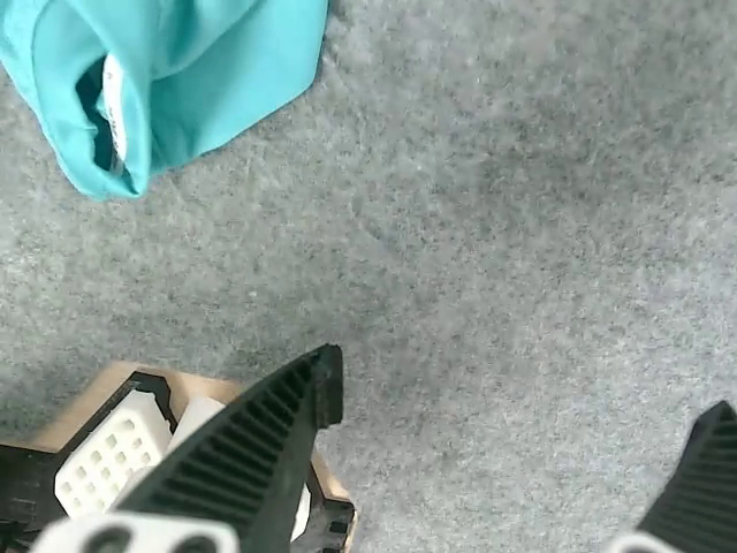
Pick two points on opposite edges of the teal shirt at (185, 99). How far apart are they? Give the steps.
Actual size ≈ 9.1 cm
Edge pixels: (24, 99), (291, 99)
Apparent size = 291 - 24 = 267 px
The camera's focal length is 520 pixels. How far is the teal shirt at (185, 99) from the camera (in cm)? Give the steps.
Distance from the camera = focal length × actual size / apparent size = 520 × 9.1 / 267 = 17.7 cm
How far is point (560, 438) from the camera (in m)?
0.251
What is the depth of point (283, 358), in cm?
22.5
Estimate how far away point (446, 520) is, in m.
0.264
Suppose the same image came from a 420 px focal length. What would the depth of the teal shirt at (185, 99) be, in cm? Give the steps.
Distance from the camera = focal length × actual size / apparent size = 420 × 9.1 / 267 = 14.3 cm
